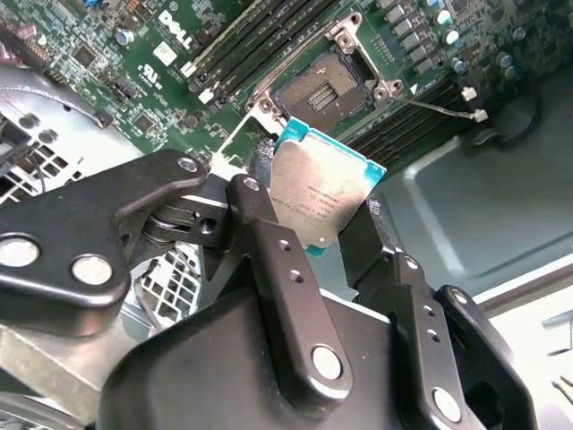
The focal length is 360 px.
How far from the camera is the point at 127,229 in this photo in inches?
3.18

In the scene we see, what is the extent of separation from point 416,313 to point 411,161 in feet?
0.744

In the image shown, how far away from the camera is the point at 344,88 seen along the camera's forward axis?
0.848 feet

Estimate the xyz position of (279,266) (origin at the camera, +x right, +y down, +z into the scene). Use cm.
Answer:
(-0.1, 1.2, 7.8)

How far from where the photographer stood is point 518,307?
173 millimetres

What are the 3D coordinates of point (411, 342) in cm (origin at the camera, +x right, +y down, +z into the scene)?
(2.9, 3.0, 8.1)

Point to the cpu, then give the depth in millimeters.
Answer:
(321, 200), 148 millimeters

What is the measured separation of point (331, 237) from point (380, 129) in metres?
0.149

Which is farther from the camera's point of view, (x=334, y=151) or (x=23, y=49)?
(x=23, y=49)

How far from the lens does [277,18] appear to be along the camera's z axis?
0.232 metres

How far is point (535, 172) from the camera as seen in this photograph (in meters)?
0.214

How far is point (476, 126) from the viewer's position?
0.898ft

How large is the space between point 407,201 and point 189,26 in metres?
0.200

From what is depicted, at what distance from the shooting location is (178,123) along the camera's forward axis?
279 mm

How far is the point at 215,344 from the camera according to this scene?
62mm

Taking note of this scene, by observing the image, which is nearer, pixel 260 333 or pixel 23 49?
pixel 260 333

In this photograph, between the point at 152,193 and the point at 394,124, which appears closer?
the point at 152,193
